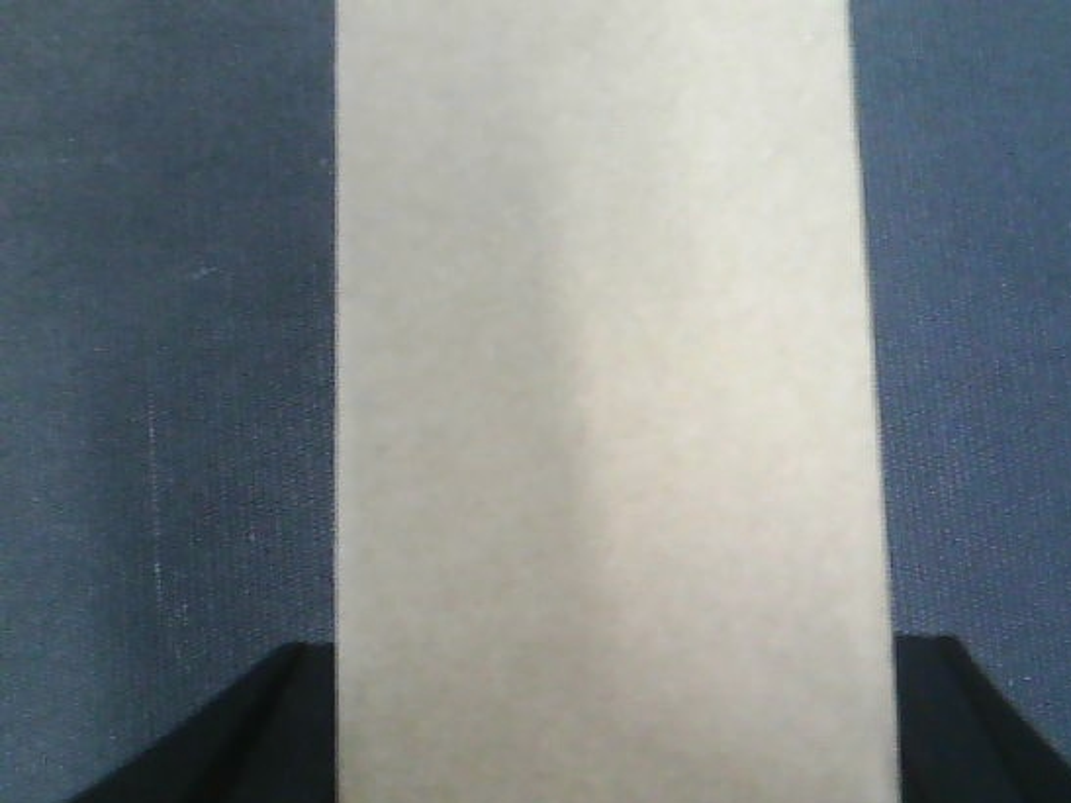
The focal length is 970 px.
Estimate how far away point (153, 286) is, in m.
0.266
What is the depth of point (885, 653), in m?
0.081
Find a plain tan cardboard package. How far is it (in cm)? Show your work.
Position in the image: (615, 680)
Edges: (339, 470), (878, 470)
Apparent size = 878 - 339 = 539 px
Actual size: about 4.7 cm
Distance = focal length * actual size / apparent size = 970 * 4.7 / 539 = 8.5 cm
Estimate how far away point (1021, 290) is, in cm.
25.8
